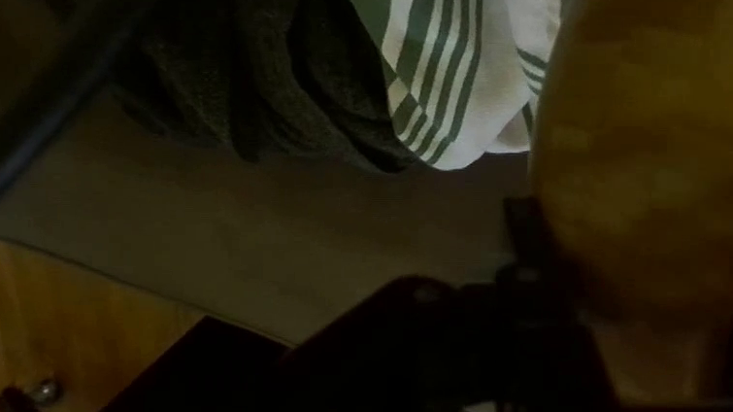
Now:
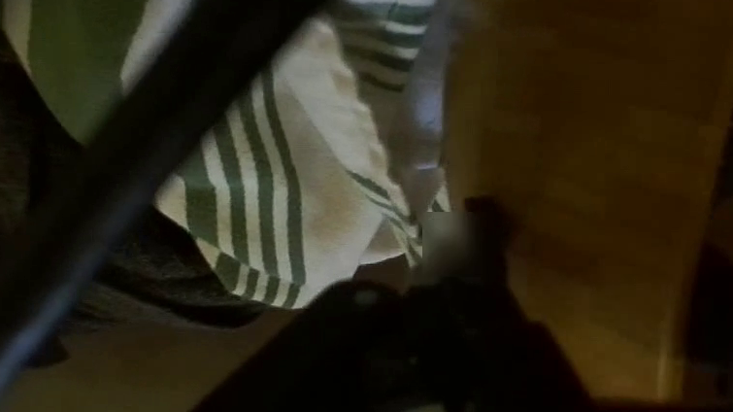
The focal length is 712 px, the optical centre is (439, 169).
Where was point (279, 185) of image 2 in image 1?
[468, 49]
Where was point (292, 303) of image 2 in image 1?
[435, 160]
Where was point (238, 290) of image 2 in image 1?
[403, 134]
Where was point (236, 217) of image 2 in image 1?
[430, 67]
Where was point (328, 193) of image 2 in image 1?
[496, 70]
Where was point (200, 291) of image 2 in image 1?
[373, 132]
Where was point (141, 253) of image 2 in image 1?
[346, 87]
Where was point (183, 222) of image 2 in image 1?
[394, 62]
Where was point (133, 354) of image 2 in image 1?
[288, 190]
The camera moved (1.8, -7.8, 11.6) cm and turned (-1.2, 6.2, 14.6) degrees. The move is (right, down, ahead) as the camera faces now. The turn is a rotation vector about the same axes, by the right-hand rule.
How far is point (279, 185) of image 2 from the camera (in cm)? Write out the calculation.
Match in image 1: (468, 49)
Lens distortion: small
With the camera's turn undone = (468, 49) rotated by (1.2, -6.2, -14.6) degrees = (358, 40)
Shift in y = 40 − 185 = -145 px
Pixels from centre = 40 − 169 = -129 px
Depth = (focal length × move down − pixels from centre × move ahead) ÷ shift = (712 × (-7.8) − (-129) × 11.6) ÷ (-145) = (-5553.6 − (-1496.4)) ÷ (-145) = -4057.2 ÷ (-145) = 28.0 cm
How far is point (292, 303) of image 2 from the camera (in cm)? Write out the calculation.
Match in image 1: (435, 160)
Lens distortion: small
With the camera's turn undone = (435, 160) rotated by (1.2, -6.2, -14.6) degrees = (354, 156)
Shift in y = 156 − 303 = -147 px
Pixels from centre = 156 − 169 = -13 px
Depth = (focal length × move down − pixels from centre × move ahead) ÷ shift = (712 × (-7.8) − (-13) × 11.6) ÷ (-147) = (-5553.6 − (-150.8)) ÷ (-147) = -5402.8 ÷ (-147) = 36.8 cm
